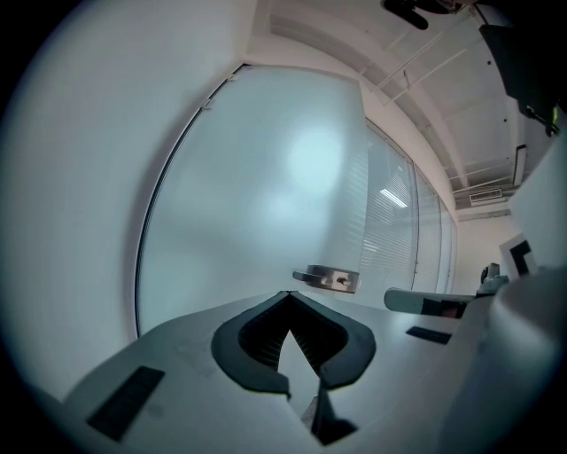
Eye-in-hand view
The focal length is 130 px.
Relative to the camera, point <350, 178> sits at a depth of 70 centimetres.
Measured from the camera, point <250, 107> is 59 centimetres away.
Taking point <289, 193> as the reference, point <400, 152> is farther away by 46 centimetres.
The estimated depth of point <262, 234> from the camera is 57 centimetres.
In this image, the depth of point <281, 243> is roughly 59 centimetres.
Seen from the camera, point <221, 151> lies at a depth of 54 centimetres.
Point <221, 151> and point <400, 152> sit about 169 centimetres from each other.
